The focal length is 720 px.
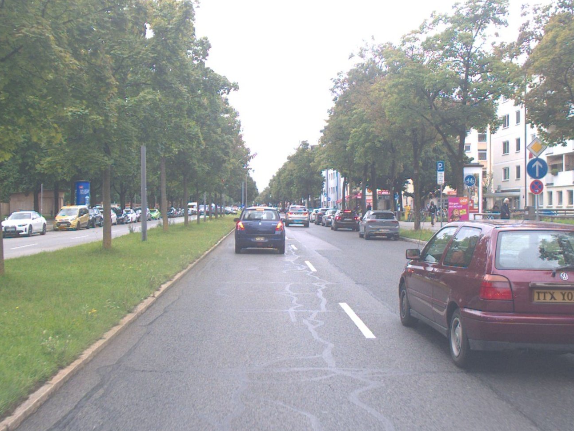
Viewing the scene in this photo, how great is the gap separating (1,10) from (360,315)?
6.40 m

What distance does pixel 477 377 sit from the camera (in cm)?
646

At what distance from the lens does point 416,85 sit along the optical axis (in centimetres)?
2975

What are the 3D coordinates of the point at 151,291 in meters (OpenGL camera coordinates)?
(-2.17, -1.17, -11.51)

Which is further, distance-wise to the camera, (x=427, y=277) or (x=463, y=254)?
(x=427, y=277)

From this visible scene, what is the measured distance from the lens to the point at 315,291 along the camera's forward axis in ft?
42.8

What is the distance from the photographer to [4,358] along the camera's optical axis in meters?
6.00

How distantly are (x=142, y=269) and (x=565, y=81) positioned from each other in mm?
11206

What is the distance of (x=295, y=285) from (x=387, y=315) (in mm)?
3985

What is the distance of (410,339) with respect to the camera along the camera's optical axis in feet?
27.6

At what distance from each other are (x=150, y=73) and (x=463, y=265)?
1386cm

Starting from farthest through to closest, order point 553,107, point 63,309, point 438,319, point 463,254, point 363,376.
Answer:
point 553,107 > point 63,309 > point 438,319 > point 463,254 > point 363,376

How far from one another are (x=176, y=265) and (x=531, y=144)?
11188 mm

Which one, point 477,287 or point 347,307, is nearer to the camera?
point 477,287

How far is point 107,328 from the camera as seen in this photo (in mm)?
8145

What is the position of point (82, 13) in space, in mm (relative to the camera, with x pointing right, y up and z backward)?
(-2963, 2780, -10289)

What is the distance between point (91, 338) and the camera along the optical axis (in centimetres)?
745

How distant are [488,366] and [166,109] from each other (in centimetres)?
1819

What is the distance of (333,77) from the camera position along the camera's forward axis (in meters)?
55.7

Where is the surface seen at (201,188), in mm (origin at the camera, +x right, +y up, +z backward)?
(-5866, 1754, -49312)

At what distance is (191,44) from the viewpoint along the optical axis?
20668 mm

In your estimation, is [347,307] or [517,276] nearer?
[517,276]

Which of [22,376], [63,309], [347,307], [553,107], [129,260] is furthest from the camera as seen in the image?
[553,107]
